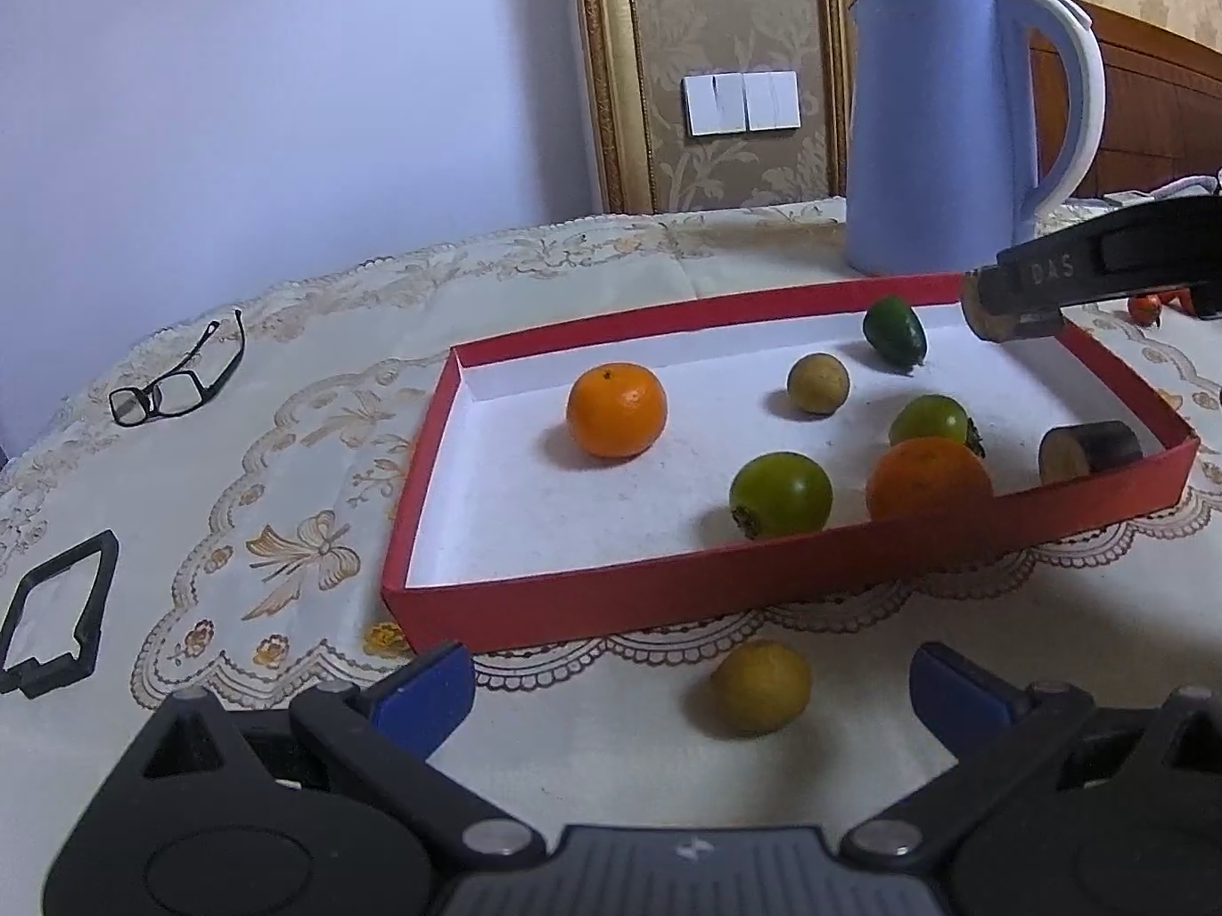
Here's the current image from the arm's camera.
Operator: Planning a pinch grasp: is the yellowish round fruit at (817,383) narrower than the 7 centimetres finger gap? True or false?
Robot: True
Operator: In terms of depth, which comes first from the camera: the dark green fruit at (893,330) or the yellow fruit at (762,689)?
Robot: The yellow fruit
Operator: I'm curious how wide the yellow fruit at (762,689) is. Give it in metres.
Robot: 0.028 metres
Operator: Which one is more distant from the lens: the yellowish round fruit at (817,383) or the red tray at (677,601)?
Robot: The yellowish round fruit
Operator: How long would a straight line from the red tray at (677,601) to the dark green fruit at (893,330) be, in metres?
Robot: 0.204 metres
